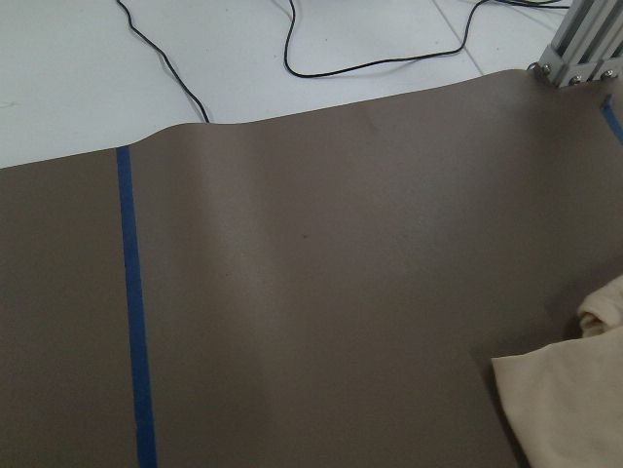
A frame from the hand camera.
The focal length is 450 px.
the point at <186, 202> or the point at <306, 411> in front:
point at <306, 411>
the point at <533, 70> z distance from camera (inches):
16.0
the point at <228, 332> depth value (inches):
11.2
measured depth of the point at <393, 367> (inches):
10.9
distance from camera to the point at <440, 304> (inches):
11.7
